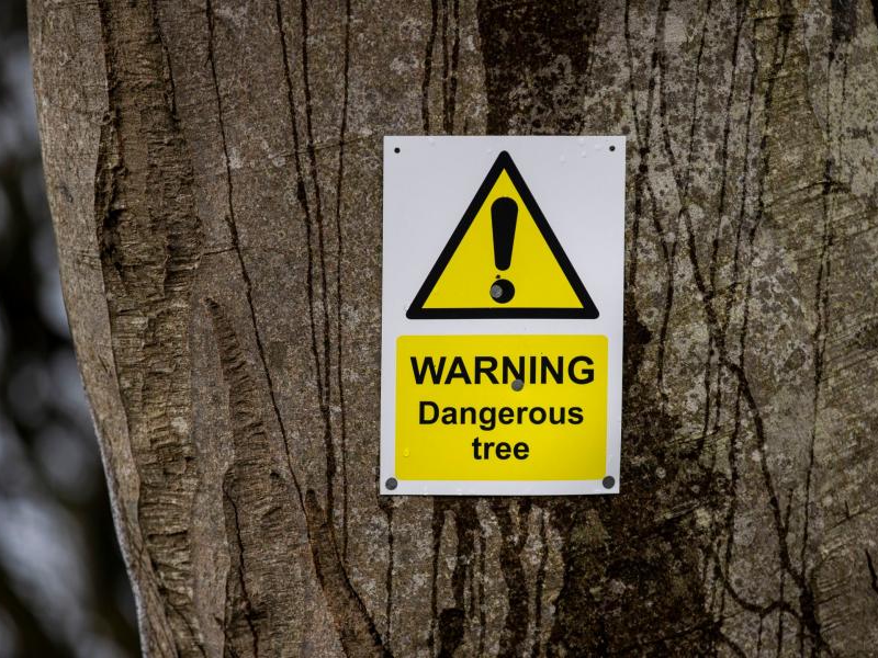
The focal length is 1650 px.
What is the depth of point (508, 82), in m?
1.368
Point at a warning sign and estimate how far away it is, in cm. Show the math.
Pixel: (502, 315)
Opposite edges: (498, 492), (508, 137)
Span in pixels = sqrt((508 - 498)^2 + (492 - 137)^2) = 355 px
True span: about 29.8 cm
Distance = focal length * true span / span in pixels = 1650 * 29.8 / 355 = 138.5 cm
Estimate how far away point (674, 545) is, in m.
1.364
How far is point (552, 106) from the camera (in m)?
1.370
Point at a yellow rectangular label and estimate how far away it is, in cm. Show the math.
Pixel: (501, 408)
Opposite edges: (395, 408), (606, 406)
Span in pixels = sqrt((606 - 395)^2 + (408 - 406)^2) = 211 px
True span: about 17.7 cm
Distance = focal length * true span / span in pixels = 1650 * 17.7 / 211 = 138.4 cm
